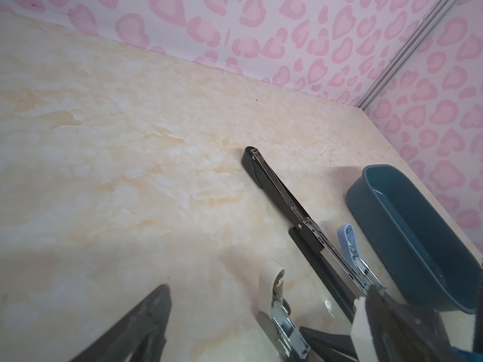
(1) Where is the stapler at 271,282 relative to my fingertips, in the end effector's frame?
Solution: right 0.006m, down 0.069m and forward 0.062m
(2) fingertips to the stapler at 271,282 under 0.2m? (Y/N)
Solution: Y
